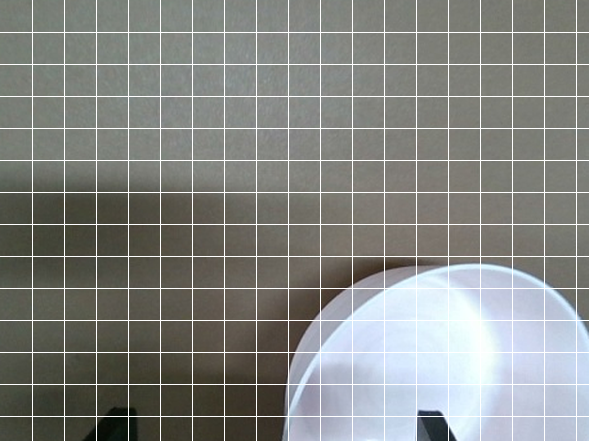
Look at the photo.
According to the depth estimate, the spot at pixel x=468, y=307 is 8.0 in from the camera.
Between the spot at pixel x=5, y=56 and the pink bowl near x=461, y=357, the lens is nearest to the spot at pixel x=5, y=56.
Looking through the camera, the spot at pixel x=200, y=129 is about 6.8 in away.
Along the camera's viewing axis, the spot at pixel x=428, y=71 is 7.4 in out.
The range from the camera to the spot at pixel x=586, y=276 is 8.7 in.
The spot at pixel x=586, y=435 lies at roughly 7.1 in from the camera.
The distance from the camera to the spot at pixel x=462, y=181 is 7.8 in.
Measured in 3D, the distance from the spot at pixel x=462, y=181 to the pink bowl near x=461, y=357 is 2.9 in.
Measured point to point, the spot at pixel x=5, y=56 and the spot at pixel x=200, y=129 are 2.4 in apart.
